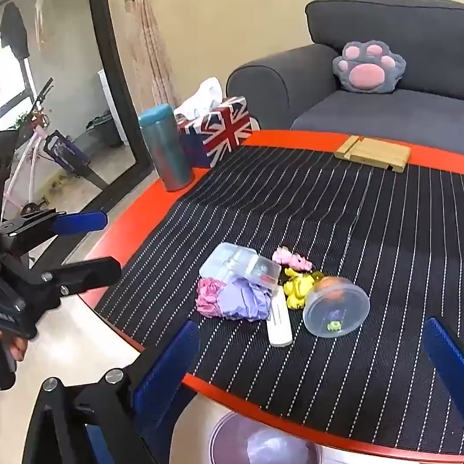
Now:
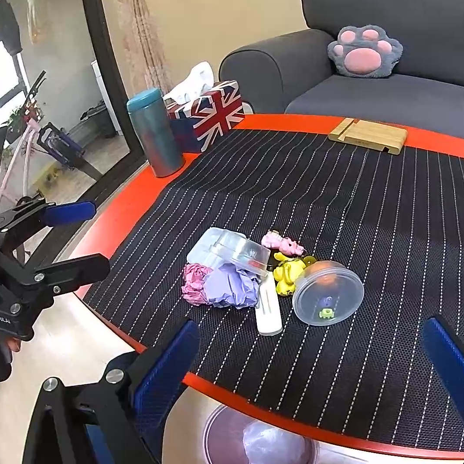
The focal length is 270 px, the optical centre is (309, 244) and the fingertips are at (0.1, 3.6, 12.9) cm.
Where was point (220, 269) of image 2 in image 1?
[234, 283]
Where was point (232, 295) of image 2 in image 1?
[245, 308]
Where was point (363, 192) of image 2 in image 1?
[368, 209]
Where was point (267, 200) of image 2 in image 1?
[276, 217]
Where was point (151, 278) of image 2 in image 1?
[164, 290]
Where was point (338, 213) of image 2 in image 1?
[345, 230]
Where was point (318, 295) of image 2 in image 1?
[326, 309]
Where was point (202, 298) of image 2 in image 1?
[215, 311]
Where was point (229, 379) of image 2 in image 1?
[241, 387]
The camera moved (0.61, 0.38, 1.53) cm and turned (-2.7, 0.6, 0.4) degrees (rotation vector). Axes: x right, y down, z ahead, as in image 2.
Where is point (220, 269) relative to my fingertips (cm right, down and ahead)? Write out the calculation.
In image 1: (234, 283)
Lens distortion: small
Without the rotation = (234, 283) rotated by (2.7, -0.6, -0.4) degrees = (232, 271)
Parallax in x = 232 - 220 = 12 px
Pixels from centre = 232 - 309 = -77 px
Depth = (focal length * move right - pixels from centre * move ahead) / parallax = (270 * 0.61 - (-77) * 1.53) / 12 = (164.7 - (-117.81)) / 12 = 282.51 / 12 = 23.5 cm
Right of the camera ~ -8.1 cm
Down from the camera ~ 2.3 cm
From the fingertips = (right, down, depth) - fingertips = (-8.1, 2.3, 23.5) - (0.1, 3.6, 12.9) = (-8.2, -1.3, 10.6) cm
Between the fingers? no
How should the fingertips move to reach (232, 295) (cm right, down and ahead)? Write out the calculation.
In image 1: (245, 308)
Lens distortion: too large to triangulate
Depth by eye ~ 22.4 cm
Right of the camera ~ -6.6 cm
Down from the camera ~ 4.4 cm
From the fingertips = (right, down, depth) - fingertips = (-6.6, 4.4, 22.4) - (0.1, 3.6, 12.9) = (-6.7, 0.8, 9.5) cm
Between the fingers? no
